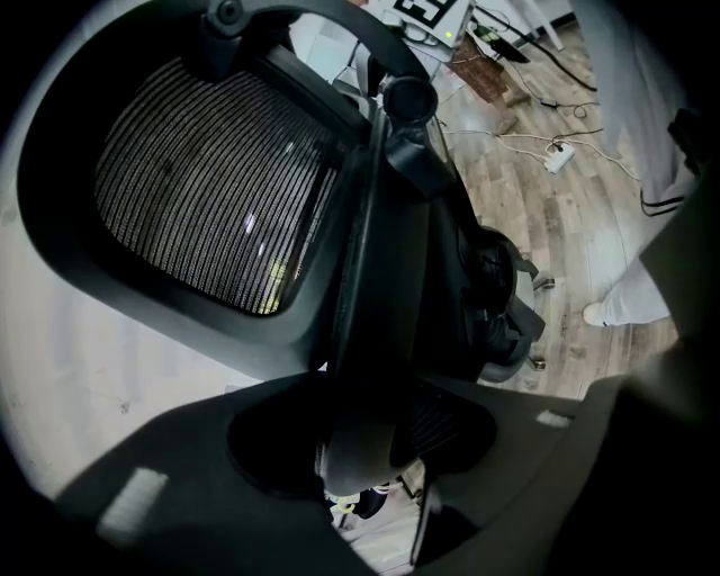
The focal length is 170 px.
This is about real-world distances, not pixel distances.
Kindly provide the distance between pixel 500,215 and pixel 506,205.
Answer: Around 0.083m.
quick q: pixel 506,205 under 0.5m from the cam? Yes or no?
Answer: No.
camera to pixel 495,212 distance pls
Answer: Around 0.882m.
